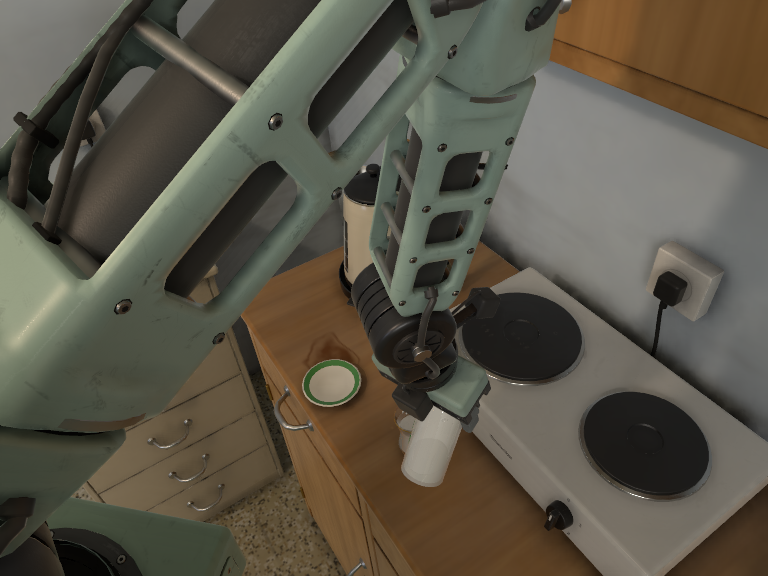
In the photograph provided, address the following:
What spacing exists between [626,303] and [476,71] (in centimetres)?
78.7

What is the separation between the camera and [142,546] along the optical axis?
33.8 centimetres

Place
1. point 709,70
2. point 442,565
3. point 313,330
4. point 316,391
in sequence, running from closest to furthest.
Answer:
point 709,70, point 442,565, point 316,391, point 313,330

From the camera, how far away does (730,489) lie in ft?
2.308

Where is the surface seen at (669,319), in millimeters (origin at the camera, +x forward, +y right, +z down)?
(906, 442, 49)

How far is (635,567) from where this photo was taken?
0.651 meters

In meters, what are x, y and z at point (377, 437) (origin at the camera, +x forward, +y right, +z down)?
(0.877, -0.010, 0.224)

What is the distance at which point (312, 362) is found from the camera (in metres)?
0.993

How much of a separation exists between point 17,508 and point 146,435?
132.4 centimetres

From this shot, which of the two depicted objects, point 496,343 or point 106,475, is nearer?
point 496,343

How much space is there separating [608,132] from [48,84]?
1155 mm

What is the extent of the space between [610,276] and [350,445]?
20.03 inches

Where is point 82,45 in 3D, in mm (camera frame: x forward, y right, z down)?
(1265, -652, -524)

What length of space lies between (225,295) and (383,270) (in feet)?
0.762

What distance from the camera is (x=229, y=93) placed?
0.185m

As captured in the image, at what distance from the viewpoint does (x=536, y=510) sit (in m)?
0.778

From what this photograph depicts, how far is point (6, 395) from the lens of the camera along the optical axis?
0.562 ft

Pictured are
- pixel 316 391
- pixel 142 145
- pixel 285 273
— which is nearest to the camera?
pixel 142 145

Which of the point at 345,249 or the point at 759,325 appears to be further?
the point at 345,249

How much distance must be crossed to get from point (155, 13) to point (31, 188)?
3.06 inches

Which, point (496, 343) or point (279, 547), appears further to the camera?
point (279, 547)

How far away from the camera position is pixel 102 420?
19.5cm

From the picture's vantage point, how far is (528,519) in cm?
77.0
